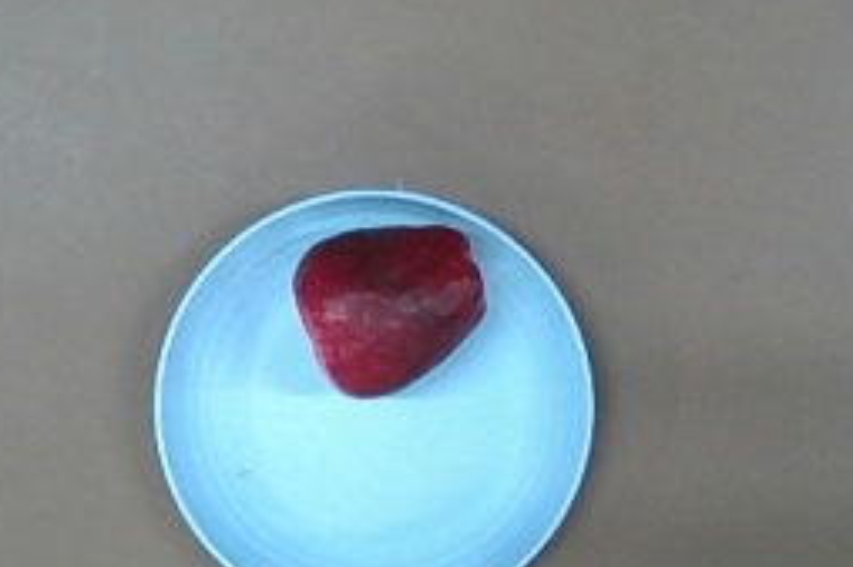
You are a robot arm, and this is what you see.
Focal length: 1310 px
(1) What width must the gripper clear to close on the dark maroon apple @ (391, 296)? Tell me briefly.
Solution: Somewhere near 0.077m.
(2) Need depth of the round light blue plastic plate @ (384, 511) from the camera. Answer in a sentence.
Solution: I'd say 0.608m.
